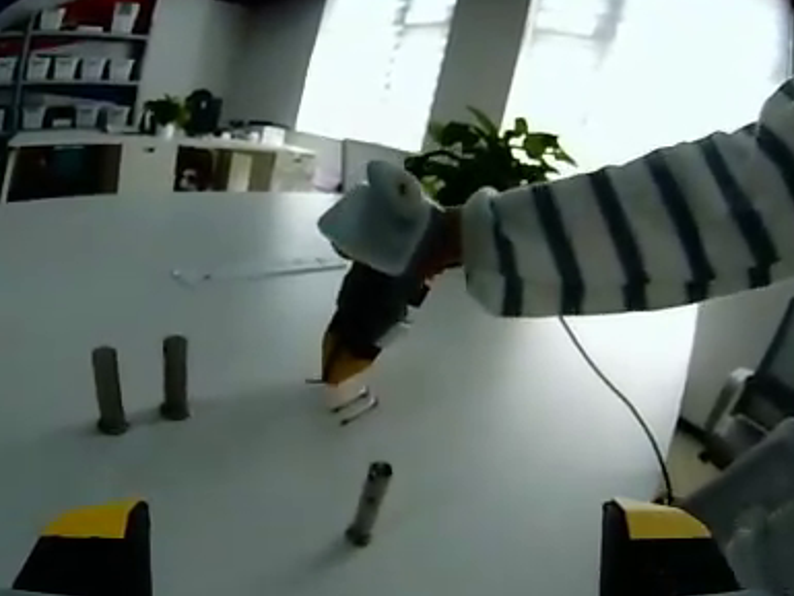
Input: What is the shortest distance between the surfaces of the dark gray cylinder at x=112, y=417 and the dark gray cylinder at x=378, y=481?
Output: approximately 0.176 metres
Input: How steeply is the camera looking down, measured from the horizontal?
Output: approximately 20 deg
